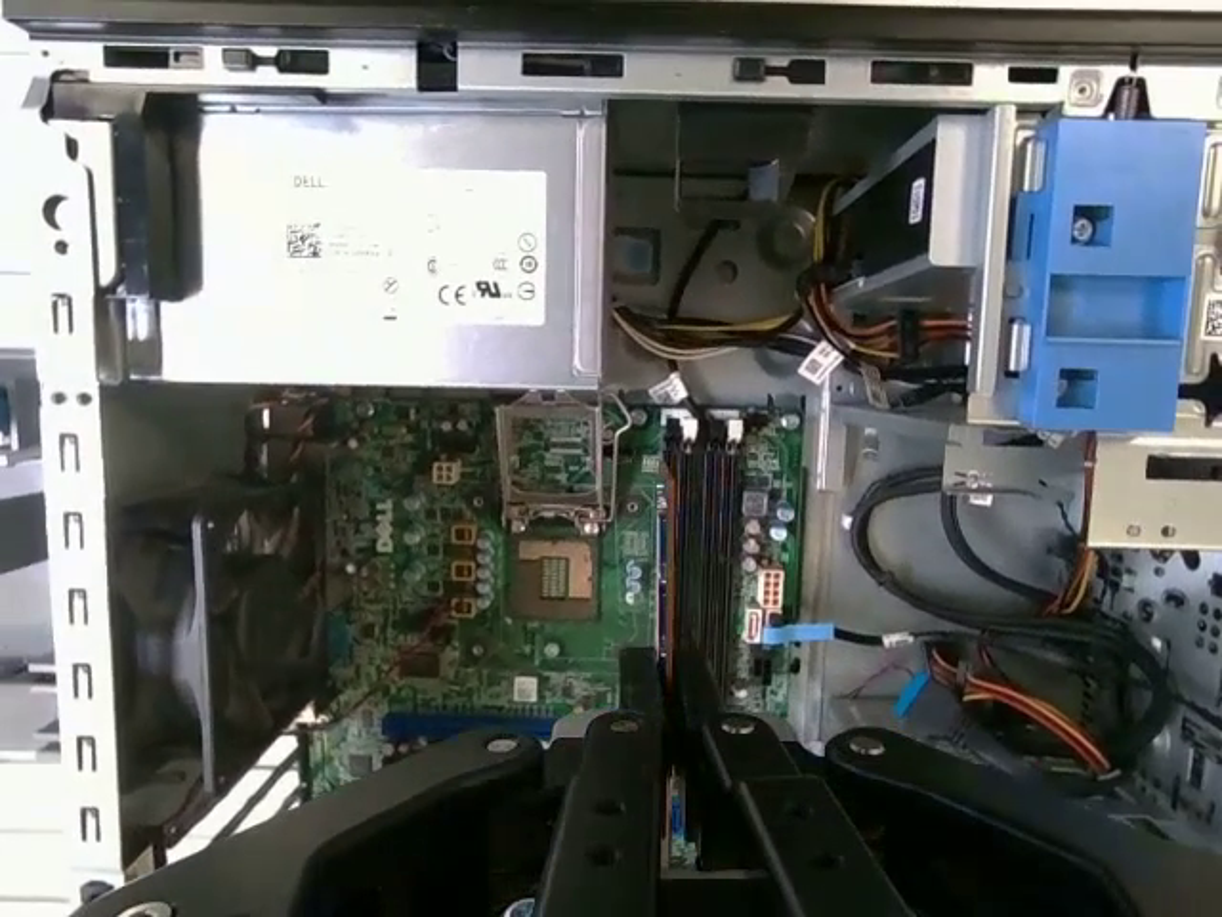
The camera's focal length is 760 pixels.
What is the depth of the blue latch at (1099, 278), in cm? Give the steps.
Real span ≈ 8.0 cm
Edge pixels: (1086, 429), (1113, 120)
Span in the image = √((1113 − 1086)² + (429 − 120)²) = 310 px
Depth = focal length × real span / span in the image = 760 × 8.0 / 310 = 19.6 cm
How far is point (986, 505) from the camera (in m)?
0.375
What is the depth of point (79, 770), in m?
0.218
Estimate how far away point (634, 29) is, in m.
0.193
